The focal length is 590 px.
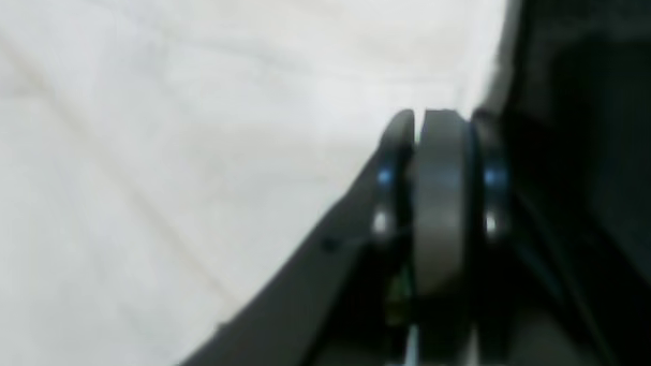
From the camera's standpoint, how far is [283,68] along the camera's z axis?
143mm

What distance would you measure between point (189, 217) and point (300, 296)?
0.316ft

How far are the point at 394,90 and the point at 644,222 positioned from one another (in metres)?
0.062

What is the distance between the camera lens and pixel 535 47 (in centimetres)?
11.7

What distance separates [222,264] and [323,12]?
0.237 feet

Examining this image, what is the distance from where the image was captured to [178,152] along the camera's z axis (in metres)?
0.163

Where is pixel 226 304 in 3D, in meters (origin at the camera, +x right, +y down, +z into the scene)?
(-0.025, 0.033, 0.168)

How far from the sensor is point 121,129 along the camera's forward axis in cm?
16.9

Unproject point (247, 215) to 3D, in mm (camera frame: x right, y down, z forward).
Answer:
(-19, 8, 159)

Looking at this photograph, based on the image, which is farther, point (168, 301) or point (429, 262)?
point (168, 301)

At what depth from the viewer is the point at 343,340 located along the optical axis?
0.075 meters

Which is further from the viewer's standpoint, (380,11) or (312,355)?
(380,11)

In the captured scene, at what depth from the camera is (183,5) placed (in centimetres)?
15.0

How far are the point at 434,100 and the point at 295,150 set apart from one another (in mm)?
38

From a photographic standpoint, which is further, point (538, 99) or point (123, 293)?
point (123, 293)

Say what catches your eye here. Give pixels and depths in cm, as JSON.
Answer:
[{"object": "shirt", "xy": [90, 84], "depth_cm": 16.9}]

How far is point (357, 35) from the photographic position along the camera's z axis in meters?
0.133

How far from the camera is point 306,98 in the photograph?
14.3 cm
